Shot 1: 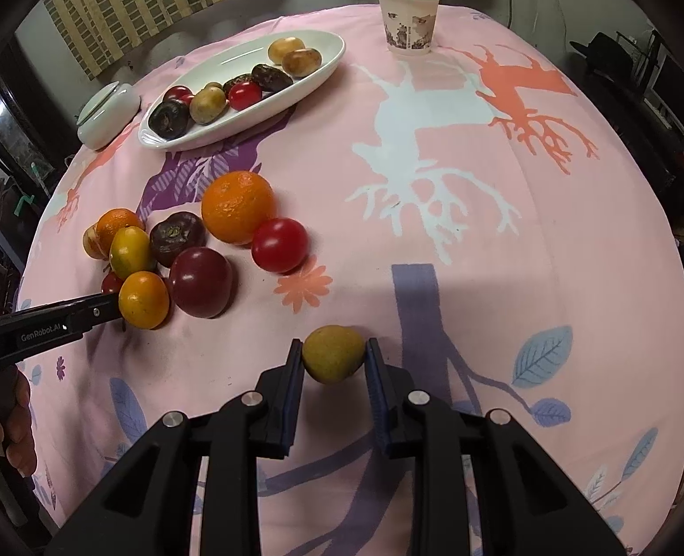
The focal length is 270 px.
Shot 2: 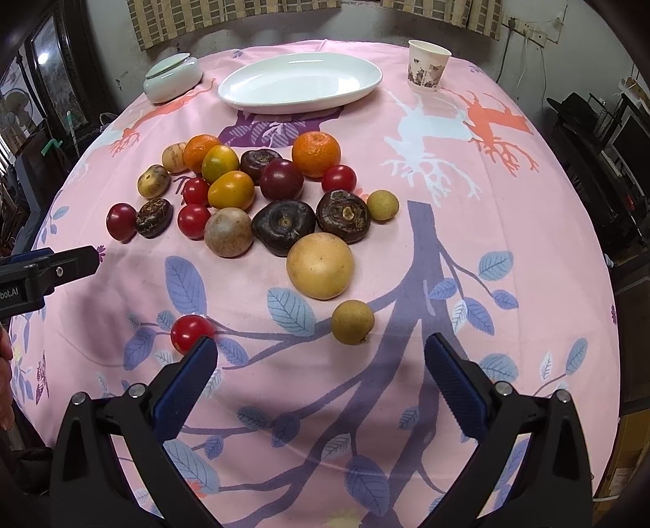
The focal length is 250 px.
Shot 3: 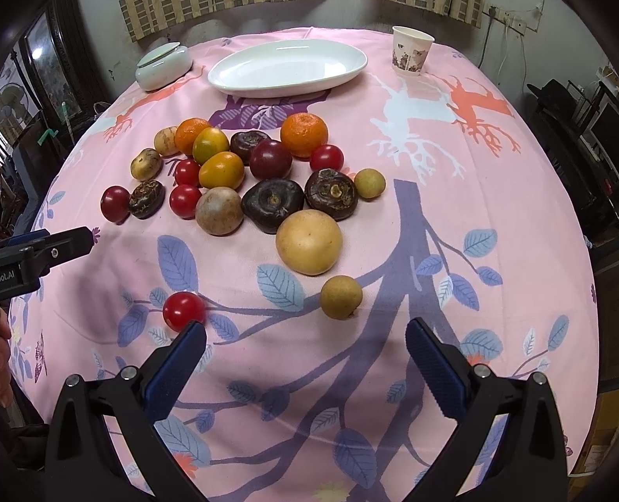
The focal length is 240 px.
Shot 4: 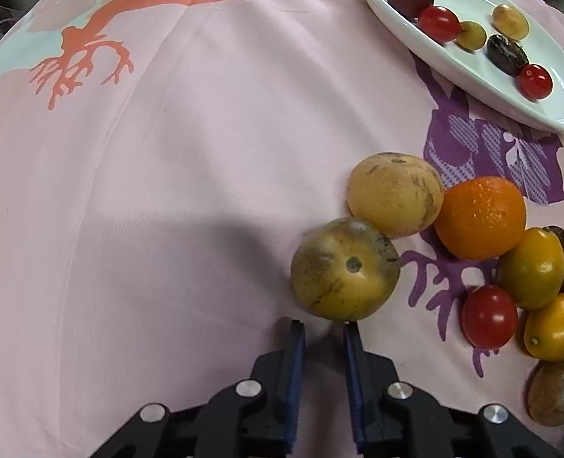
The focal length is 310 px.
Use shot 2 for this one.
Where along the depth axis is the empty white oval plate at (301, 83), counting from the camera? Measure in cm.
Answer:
Roughly 32.9 centimetres.
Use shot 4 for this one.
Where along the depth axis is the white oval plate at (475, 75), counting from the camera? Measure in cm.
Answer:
Roughly 14.4 centimetres.
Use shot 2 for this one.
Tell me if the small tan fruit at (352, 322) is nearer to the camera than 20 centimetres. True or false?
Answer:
True.
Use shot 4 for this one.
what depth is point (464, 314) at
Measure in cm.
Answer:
Roughly 12.1 centimetres.
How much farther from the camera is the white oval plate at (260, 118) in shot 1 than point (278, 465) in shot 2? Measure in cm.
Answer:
6.5 centimetres.
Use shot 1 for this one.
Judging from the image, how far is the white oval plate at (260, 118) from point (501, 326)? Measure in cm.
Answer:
Roughly 22.7 centimetres.
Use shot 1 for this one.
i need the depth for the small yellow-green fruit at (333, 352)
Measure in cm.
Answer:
Roughly 10.4 centimetres.
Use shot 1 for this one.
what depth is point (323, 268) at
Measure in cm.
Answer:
Roughly 15.2 centimetres.
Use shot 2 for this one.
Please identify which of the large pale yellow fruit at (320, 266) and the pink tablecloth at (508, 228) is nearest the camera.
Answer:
The large pale yellow fruit.
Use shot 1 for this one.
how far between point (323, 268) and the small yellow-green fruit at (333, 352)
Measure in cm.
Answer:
Roughly 5.9 centimetres.
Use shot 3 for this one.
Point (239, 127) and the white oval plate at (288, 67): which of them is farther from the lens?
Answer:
The white oval plate at (288, 67).
